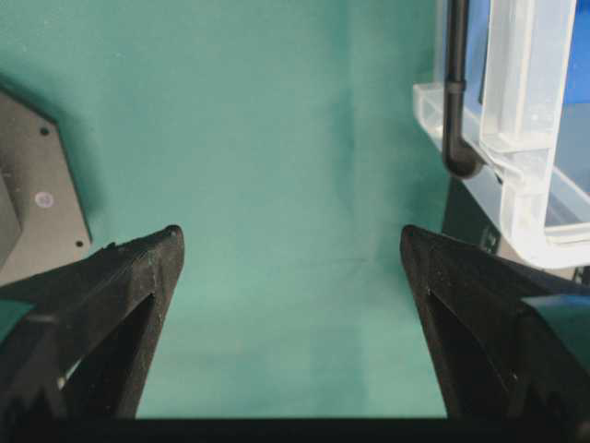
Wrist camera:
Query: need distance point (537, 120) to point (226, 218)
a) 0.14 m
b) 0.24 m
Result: b)
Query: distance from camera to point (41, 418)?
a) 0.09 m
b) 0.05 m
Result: a)
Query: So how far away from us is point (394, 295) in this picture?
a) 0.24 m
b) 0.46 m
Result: b)
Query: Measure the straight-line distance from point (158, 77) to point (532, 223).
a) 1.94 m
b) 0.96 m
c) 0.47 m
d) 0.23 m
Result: d)
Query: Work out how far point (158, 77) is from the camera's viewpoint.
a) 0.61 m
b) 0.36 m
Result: b)
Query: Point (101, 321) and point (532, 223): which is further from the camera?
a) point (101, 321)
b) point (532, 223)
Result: b)
